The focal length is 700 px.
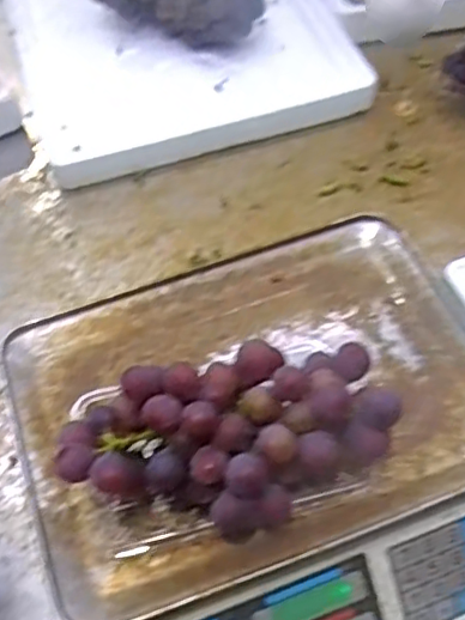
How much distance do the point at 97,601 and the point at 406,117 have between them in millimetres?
669

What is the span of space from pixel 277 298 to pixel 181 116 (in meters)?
0.375

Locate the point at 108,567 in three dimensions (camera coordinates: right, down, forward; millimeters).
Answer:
(-77, 161, 429)

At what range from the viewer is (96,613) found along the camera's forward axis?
16.10 inches

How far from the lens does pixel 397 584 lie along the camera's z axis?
18.21 inches

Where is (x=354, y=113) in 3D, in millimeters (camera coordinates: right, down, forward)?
(146, -237, 862)

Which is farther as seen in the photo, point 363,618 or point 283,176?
point 283,176

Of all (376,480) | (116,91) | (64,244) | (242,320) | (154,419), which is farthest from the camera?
(116,91)

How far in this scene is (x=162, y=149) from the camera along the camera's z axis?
825 millimetres

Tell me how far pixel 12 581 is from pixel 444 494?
0.336 m

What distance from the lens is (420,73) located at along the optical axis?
0.902 metres

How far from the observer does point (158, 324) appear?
542 mm

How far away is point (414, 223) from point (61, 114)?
444mm

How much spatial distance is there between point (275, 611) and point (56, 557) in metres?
0.144

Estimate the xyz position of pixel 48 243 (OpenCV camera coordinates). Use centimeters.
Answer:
(-19.7, -7.1, 75.4)

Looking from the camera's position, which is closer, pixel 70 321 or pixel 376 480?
pixel 376 480

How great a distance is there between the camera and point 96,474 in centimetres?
38.9

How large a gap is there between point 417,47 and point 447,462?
638 mm

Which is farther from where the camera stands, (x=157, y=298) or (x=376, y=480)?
(x=157, y=298)

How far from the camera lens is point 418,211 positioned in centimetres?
75.7

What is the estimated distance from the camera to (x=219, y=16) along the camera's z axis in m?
0.879

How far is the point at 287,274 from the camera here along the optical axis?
56.9 cm

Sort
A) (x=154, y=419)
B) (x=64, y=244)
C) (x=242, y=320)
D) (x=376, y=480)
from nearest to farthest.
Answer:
(x=154, y=419)
(x=376, y=480)
(x=242, y=320)
(x=64, y=244)
